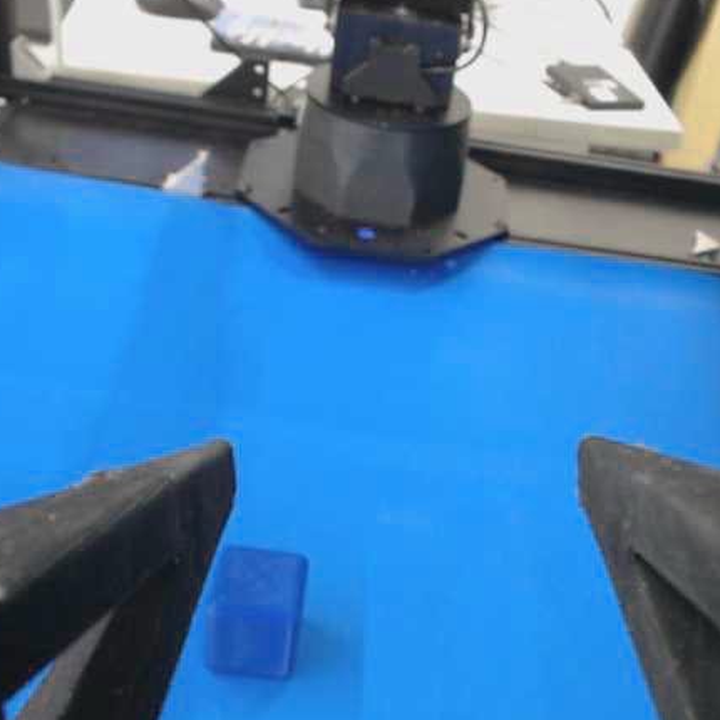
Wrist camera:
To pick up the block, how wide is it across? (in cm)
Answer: 3.6
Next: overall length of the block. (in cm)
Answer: 5.6
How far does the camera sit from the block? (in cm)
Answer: 43.9
